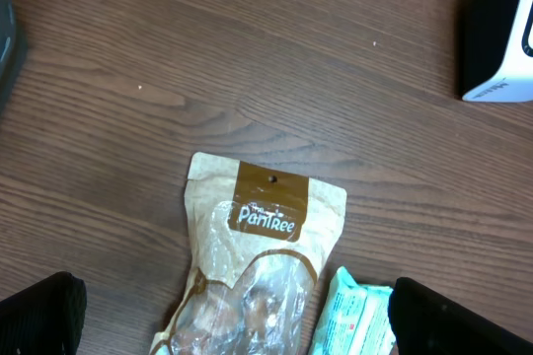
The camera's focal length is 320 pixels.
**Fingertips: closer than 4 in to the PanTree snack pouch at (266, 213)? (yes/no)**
No

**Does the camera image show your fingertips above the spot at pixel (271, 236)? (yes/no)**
No

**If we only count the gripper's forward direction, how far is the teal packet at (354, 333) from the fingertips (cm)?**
12.7

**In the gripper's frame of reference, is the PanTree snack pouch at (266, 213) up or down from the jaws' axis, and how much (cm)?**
down by 8.1

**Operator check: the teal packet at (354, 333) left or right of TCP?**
right

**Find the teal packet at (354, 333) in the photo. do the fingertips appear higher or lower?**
Higher

